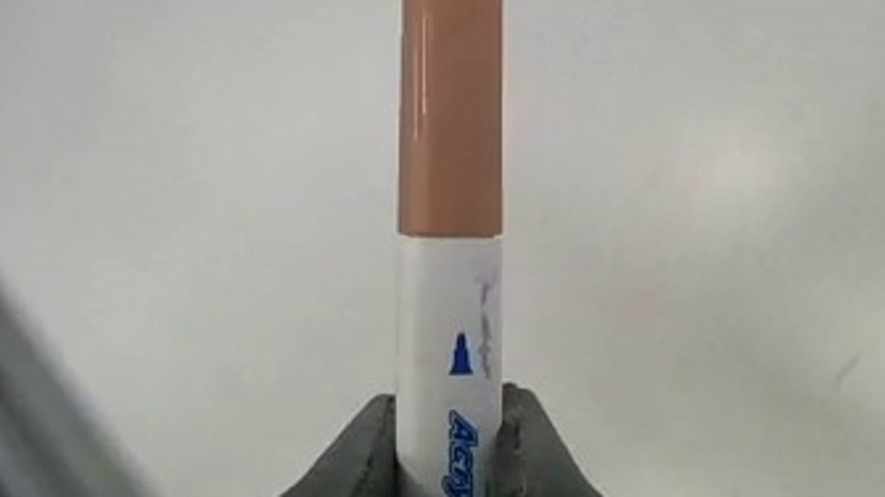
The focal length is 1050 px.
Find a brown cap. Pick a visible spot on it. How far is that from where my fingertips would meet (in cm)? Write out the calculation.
Where the fingertips would meet: at (454, 415), depth: about 14.9 cm
Brown cap: at (453, 9), depth: about 12.2 cm
Forward = object depth - fingertip depth = 12.2 - 14.9 = -2.7 cm
Right of the fingertips: about 0.1 cm
Down from the fingertips: about -5.1 cm
Total distance = sqrt(forward^2 + right^2 + down^2) = sqrt((-2.7)^2 + 0.1^2 + (-5.1)^2) = 5.8 cm
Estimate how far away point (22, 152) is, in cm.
45.9
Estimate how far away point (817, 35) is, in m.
0.28
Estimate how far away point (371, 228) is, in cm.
34.5
